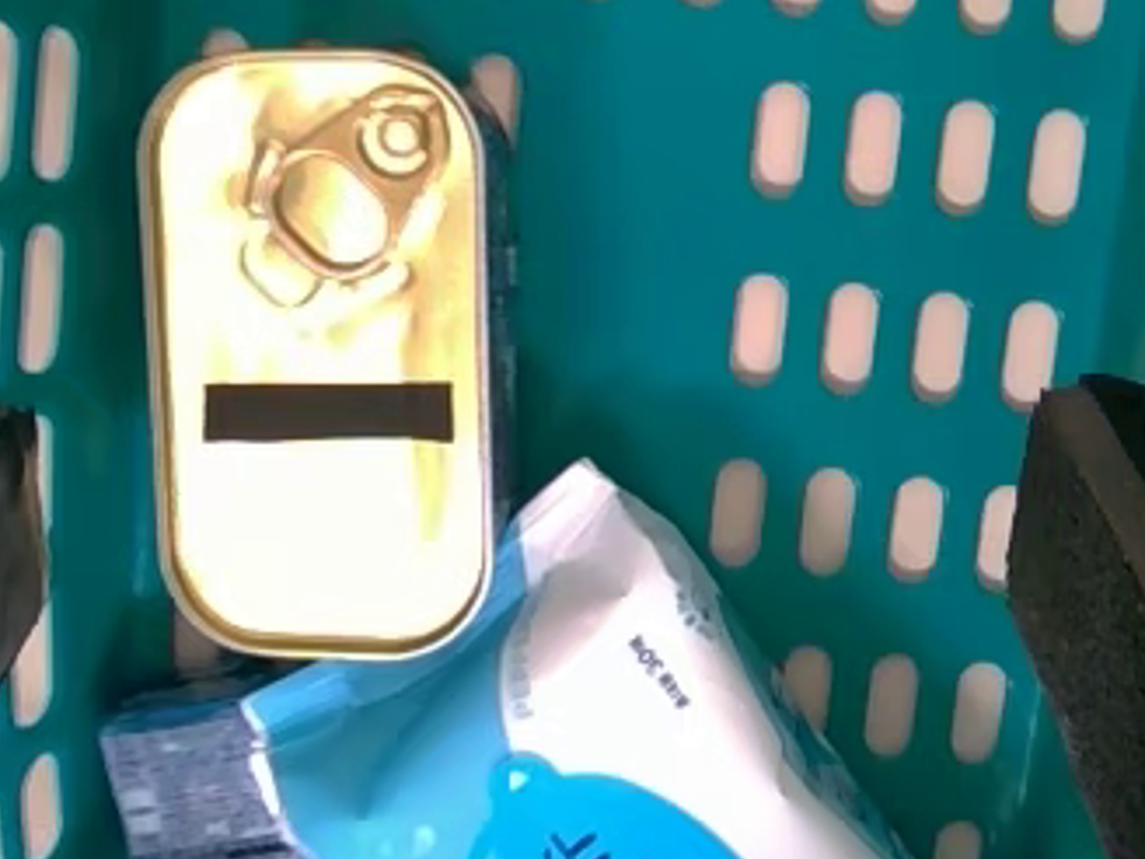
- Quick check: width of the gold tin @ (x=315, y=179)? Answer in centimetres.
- about 5.8 cm
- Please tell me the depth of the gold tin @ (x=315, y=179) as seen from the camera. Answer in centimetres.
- about 22.3 cm
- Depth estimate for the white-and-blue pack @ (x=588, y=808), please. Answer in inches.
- about 9.1 in
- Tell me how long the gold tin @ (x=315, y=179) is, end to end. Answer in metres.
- about 0.101 m
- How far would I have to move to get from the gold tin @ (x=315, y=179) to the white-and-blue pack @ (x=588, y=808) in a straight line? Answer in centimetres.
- about 11.5 cm
